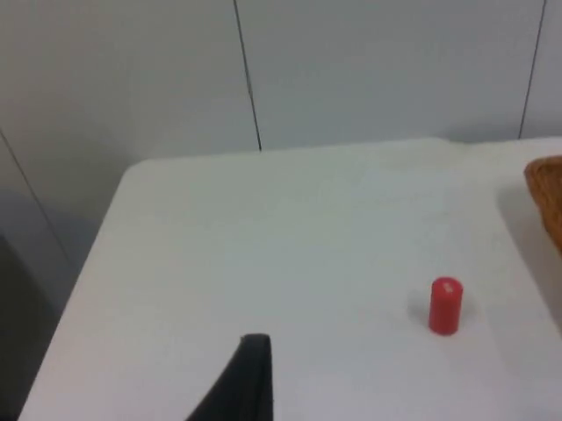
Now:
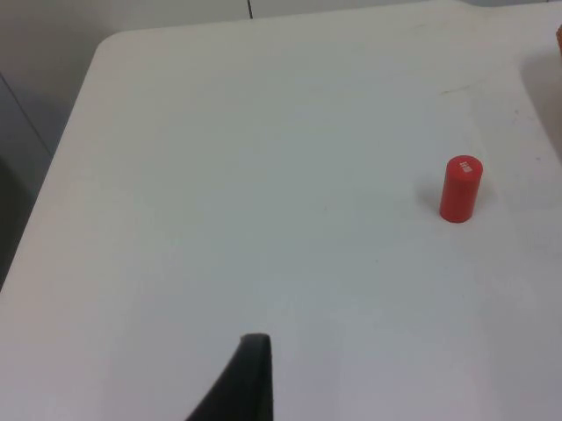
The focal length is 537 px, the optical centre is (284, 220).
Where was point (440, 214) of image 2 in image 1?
[429, 327]
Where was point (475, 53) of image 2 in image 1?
[456, 185]
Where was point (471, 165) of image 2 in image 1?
[452, 286]
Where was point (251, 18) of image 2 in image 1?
[260, 150]
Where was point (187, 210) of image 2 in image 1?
[201, 321]
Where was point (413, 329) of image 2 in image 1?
out of view
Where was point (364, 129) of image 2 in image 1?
[360, 249]
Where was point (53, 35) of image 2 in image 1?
[86, 163]
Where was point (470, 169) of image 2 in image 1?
[451, 290]
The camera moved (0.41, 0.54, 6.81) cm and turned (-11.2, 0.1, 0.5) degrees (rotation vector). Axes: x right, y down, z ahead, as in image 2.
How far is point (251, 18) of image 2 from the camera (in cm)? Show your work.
Same point in image 1: (260, 150)
Lens distortion: small
Without the rotation = (260, 150) rotated by (11.2, -0.1, -0.5) degrees = (257, 39)
Parallax in y = 39 - 18 = 21 px
Pixels from centre = 39 - 220 = -181 px
Depth = (focal length × move down - pixels from centre × move ahead) / parallax = (537 × 0.54 - (-181) × 6.81) / 21 = (289.98 - (-1232.61)) / 21 = 1522.59 / 21 = 72.5 cm
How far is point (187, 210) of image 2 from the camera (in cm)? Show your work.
Same point in image 1: (201, 321)
Lens distortion: small
Without the rotation = (201, 321) rotated by (11.2, -0.1, -0.5) degrees = (202, 216)
Parallax in x = 202 - 187 = 15 px
Pixels from centre = 202 - 284 = -82 px
Depth = (focal length × move right - pixels from centre × move ahead) / parallax = (537 × 0.41 - (-82) × 6.81) / 15 = (220.17 - (-558.42)) / 15 = 778.59 / 15 = 51.9 cm
